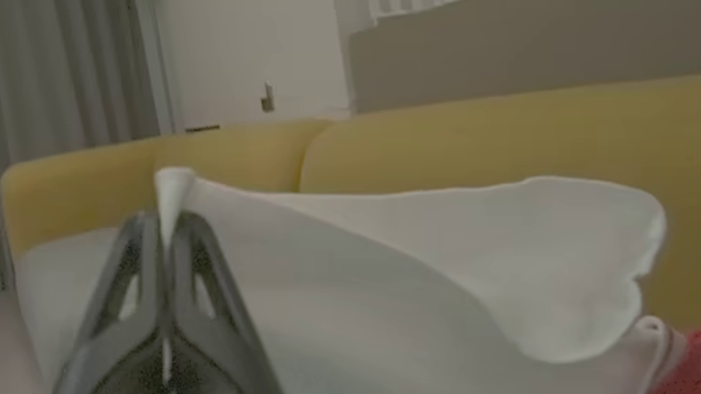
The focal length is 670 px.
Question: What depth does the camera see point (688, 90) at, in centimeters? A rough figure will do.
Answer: approximately 89 centimeters

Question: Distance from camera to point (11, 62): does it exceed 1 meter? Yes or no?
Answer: yes

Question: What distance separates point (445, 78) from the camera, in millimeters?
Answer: approximately 1582 millimeters

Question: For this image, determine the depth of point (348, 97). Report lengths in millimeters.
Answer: approximately 1902 millimeters

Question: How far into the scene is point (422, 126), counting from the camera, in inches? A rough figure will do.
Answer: approximately 49 inches

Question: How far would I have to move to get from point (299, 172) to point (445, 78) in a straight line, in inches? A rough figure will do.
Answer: approximately 15 inches

